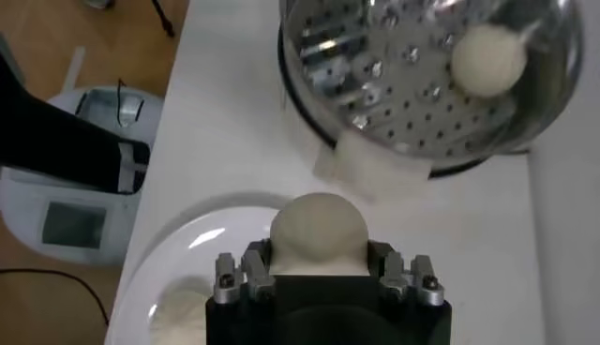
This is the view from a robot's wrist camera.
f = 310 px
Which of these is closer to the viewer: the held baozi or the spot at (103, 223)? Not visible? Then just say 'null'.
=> The held baozi
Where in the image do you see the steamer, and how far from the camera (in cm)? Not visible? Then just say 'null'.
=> (403, 112), 34.5 cm
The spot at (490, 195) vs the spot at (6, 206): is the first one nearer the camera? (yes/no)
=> Yes
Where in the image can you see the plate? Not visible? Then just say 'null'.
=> (184, 258)
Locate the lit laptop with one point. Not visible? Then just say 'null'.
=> null
